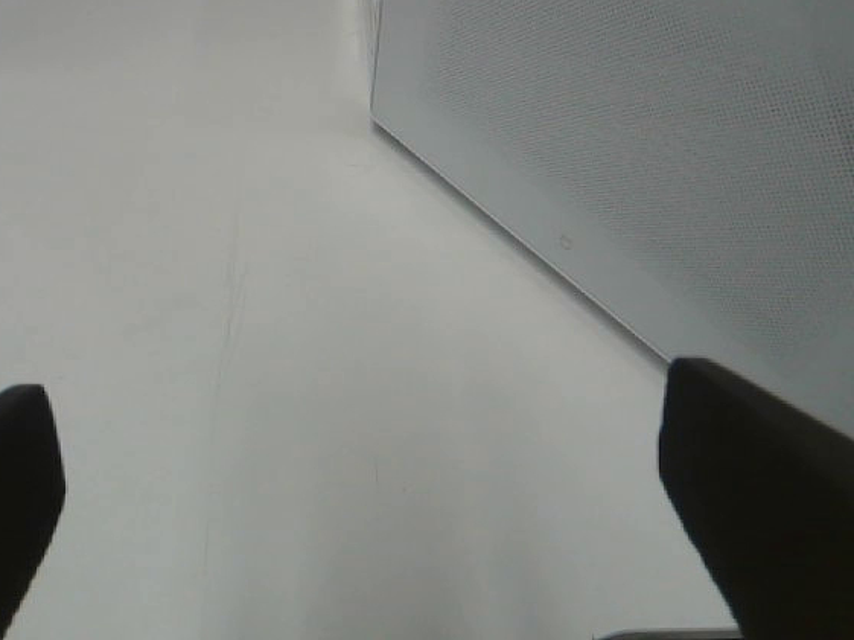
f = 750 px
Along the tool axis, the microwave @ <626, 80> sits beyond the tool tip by 24.9cm.
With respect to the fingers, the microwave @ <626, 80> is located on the right.
